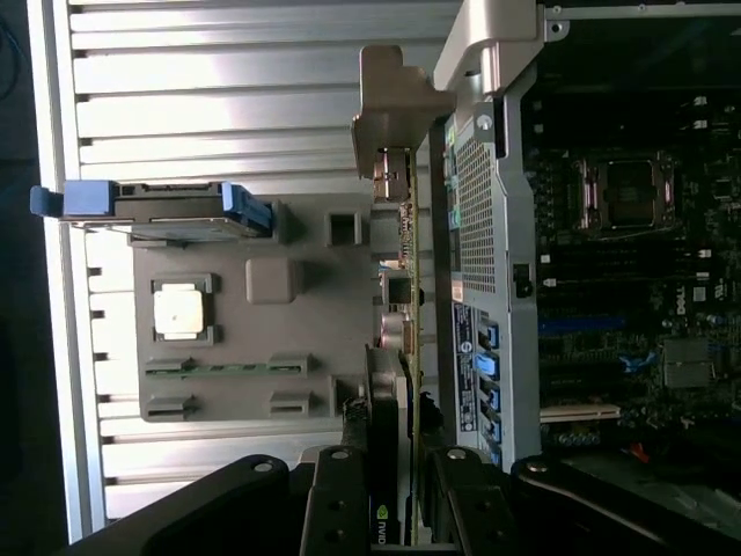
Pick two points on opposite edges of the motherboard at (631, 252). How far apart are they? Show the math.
True size ≈ 31.9 cm
Edges: (631, 93), (631, 445)
Size in the image = 445 - 93 = 352 px
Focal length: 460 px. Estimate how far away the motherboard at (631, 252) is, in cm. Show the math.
Distance from the camera = focal length · true size / size in the image = 460 · 31.9 / 352 = 41.7 cm
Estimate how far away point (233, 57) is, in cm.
41.9
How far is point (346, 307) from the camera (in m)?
0.425
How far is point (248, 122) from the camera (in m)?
0.422
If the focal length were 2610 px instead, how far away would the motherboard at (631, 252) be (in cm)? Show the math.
Distance from the camera = focal length · true size / size in the image = 2610 · 31.9 / 352 = 236.5 cm
